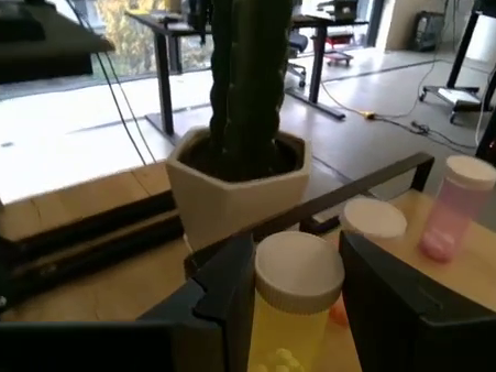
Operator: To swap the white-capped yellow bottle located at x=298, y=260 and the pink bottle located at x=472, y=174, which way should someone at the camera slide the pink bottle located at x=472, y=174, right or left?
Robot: Left.
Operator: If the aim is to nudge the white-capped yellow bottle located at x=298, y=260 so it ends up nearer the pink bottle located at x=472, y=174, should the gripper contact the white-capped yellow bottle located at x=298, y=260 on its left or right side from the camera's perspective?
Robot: Left.
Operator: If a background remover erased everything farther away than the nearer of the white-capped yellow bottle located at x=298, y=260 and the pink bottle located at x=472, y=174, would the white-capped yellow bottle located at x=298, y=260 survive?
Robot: Yes.
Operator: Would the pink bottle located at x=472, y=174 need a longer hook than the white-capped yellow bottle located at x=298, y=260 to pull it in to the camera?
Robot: Yes.
